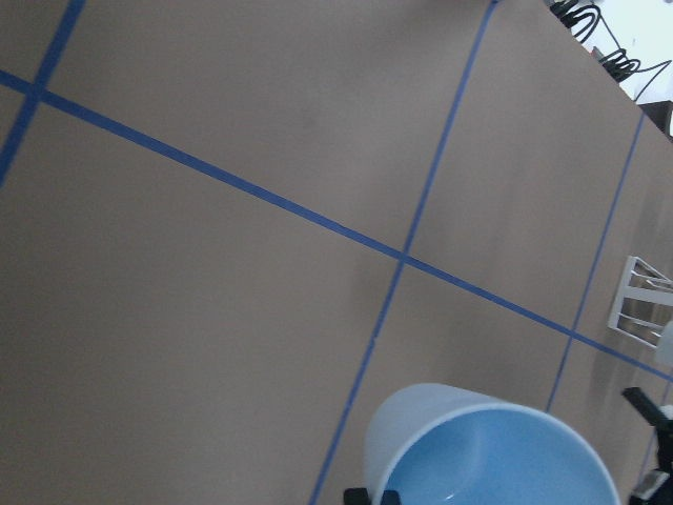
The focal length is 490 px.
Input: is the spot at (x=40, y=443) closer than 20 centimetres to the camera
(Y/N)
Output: N
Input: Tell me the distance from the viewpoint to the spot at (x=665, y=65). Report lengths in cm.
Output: around 104.0 centimetres
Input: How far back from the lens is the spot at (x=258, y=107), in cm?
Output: around 46.7 centimetres
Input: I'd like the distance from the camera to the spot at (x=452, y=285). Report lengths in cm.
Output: around 63.4 centimetres
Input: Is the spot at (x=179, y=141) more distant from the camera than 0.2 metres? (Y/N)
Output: Y
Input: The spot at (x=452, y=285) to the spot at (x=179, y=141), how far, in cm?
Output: around 37.9 centimetres
